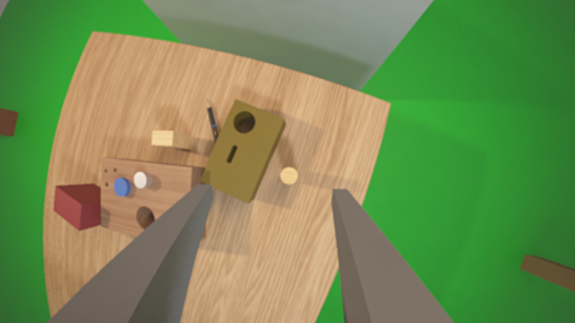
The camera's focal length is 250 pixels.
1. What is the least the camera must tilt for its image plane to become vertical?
88 deg
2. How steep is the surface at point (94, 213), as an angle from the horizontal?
90 deg
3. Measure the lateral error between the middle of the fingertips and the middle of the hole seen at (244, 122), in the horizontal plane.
11.1 centimetres
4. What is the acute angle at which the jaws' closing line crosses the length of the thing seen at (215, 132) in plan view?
72 deg
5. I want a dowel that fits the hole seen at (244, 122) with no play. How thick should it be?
3.7 centimetres
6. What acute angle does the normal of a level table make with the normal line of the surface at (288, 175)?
0 deg
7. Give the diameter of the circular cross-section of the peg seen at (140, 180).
2.7 centimetres
